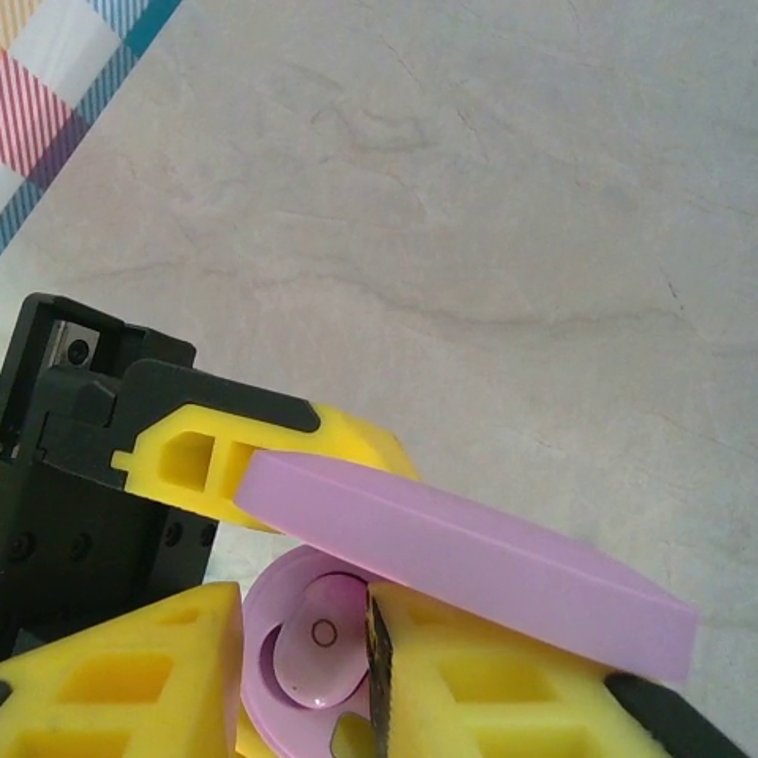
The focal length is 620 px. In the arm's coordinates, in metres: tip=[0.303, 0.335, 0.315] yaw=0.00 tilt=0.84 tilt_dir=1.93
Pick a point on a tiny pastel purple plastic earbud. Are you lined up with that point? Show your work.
Tiny pastel purple plastic earbud: pixel (319, 659)
Spot straight below the gripper: (320, 612)
Offset right in the image ≈ -0.001 m
Offset up in the image ≈ -0.007 m
Image right, in the arm's axes = (cos(yaw), sin(yaw)) = (cos(0.00), sin(0.00)) = (1.000, 0.000)
Image up, in the arm's axes = (-sin(yaw), cos(yaw)) = (0.000, 1.000)
Move = offset right × image right + offset up × image up = -0.001 × (1.000, 0.000) + (-0.007) × (0.000, 1.000) = (-0.001, -0.007) m
Goal = tip + move = (0.303, 0.335) + (-0.001, -0.007) = (0.302, 0.328) m
Length of the move = √((-0.001)² + (-0.007)²) = 0.007 m
Lined up (within 0.02 m)? 0.007 < 0.02, so yes
